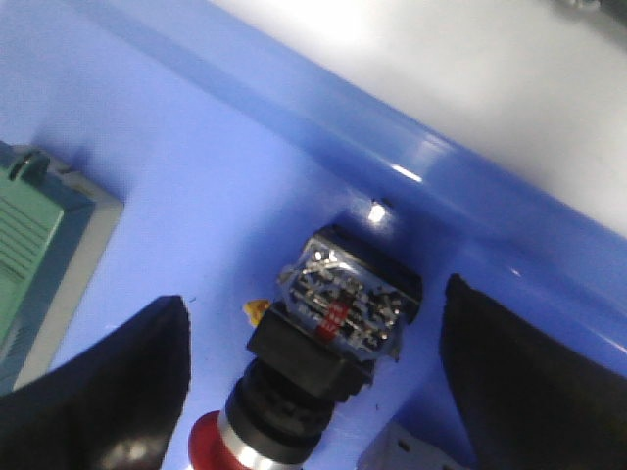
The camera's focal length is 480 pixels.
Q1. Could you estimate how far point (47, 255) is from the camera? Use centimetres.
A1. I'd estimate 15.4 centimetres.

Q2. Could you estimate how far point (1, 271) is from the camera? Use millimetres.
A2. It's roughly 154 millimetres from the lens.

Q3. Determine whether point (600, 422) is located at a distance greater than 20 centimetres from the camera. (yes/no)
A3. No.

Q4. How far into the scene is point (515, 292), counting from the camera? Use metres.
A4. 0.145 metres, roughly.

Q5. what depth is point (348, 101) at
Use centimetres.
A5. 12.5 centimetres or so.

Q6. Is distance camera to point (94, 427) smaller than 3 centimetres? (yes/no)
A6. No.

